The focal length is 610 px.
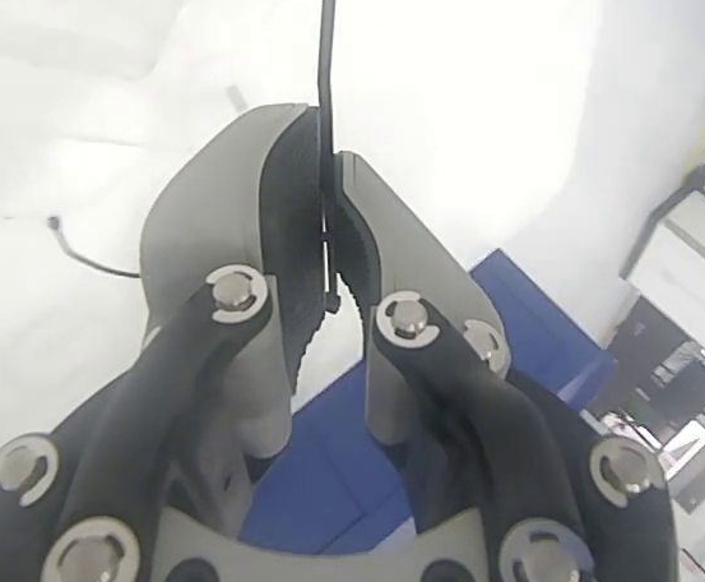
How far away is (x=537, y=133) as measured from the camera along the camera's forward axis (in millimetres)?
500

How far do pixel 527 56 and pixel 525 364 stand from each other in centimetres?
39.4

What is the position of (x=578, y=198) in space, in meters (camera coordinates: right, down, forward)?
(1.115, -0.451, 3.012)

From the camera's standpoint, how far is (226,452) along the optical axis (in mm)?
89

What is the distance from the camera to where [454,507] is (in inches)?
3.16

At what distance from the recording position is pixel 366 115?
0.344 m

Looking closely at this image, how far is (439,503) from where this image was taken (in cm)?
8.5

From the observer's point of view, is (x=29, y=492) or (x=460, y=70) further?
(x=460, y=70)

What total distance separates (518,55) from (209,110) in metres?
0.229

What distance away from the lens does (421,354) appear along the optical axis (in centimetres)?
8.8

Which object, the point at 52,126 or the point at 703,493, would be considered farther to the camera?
the point at 703,493

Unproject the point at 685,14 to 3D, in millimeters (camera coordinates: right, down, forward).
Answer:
(1330, -1076, 2271)

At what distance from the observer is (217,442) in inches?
3.41

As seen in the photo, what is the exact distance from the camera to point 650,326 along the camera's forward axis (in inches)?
229.00

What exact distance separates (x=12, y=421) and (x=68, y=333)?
0.073 m

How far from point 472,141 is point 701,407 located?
672.3cm
